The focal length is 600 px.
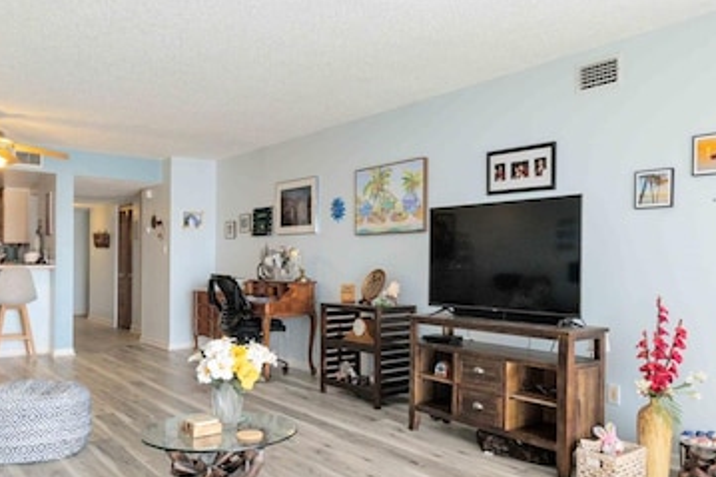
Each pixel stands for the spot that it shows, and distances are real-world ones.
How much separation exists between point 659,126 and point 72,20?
10.4 feet

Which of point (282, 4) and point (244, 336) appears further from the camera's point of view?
point (244, 336)

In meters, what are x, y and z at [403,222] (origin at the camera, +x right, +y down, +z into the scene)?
(0.37, -0.12, 4.81)

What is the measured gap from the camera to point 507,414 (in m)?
3.29

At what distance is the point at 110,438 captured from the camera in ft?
11.8

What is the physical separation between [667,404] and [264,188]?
468cm

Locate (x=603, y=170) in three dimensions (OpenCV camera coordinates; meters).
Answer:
(1.43, -0.39, 3.52)

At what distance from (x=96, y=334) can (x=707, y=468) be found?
7889mm

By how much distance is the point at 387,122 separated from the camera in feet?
16.6

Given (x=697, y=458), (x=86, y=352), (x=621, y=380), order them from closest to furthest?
(x=697, y=458)
(x=621, y=380)
(x=86, y=352)

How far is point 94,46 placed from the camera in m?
3.63

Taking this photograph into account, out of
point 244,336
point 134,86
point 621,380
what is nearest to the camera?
point 621,380

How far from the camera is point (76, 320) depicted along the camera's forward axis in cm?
1038

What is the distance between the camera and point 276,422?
2.52 metres

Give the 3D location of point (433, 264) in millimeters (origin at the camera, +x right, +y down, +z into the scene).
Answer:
(526, 189, 4140)

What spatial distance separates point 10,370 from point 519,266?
5096 millimetres

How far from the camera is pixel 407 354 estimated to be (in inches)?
186

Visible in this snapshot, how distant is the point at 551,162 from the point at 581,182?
0.25 meters

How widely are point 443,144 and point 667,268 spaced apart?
73.6 inches

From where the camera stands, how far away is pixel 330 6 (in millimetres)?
3057

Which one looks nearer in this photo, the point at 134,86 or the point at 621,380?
the point at 621,380

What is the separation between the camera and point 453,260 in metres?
3.98

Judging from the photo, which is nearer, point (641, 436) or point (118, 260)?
point (641, 436)
